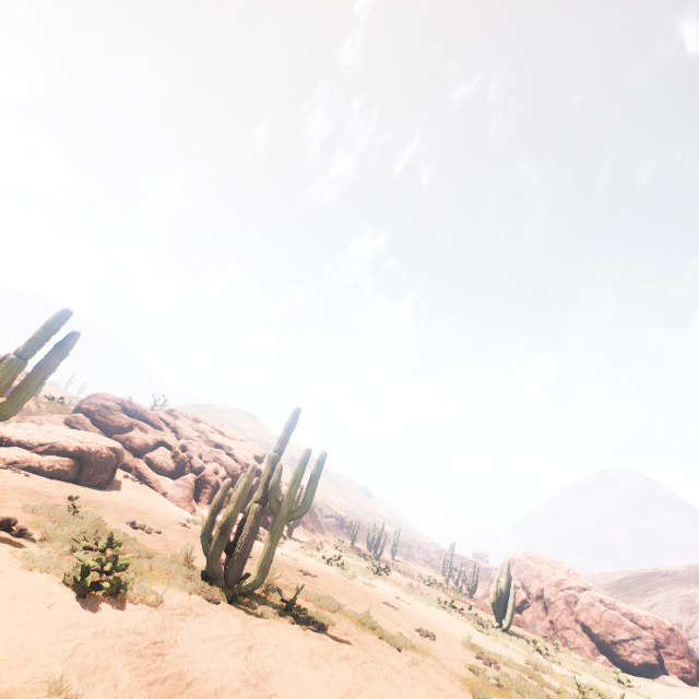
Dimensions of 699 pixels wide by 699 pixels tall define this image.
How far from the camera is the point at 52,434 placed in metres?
12.2

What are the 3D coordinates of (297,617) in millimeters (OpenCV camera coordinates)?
(-1003, 5185, 6758)

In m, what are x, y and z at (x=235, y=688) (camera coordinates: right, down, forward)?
(-1.18, 3.51, 3.62)

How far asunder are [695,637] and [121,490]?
164 ft

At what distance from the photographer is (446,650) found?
891 cm

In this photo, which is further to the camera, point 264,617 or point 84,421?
point 84,421

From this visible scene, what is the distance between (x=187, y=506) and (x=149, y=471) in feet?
7.88

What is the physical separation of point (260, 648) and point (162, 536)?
5.44m

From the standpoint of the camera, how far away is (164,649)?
3879 mm

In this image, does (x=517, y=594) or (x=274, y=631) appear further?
(x=517, y=594)

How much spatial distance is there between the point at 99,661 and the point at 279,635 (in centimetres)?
310

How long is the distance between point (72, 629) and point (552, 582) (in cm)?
2863

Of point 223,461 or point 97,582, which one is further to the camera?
point 223,461

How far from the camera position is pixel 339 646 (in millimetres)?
6191

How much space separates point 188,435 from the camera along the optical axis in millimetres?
19312

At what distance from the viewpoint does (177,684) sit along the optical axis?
3342 mm

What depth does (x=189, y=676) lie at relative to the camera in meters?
3.54

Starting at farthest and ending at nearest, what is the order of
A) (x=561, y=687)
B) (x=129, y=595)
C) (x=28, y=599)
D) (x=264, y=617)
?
1. (x=561, y=687)
2. (x=264, y=617)
3. (x=129, y=595)
4. (x=28, y=599)

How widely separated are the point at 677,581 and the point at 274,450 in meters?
66.7

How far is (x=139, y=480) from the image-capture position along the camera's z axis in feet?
50.7

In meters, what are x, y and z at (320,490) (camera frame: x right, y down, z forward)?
(-5.84, 28.53, 70.50)

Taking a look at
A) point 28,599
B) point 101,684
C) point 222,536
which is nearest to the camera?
point 101,684

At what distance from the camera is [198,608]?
5.34 metres
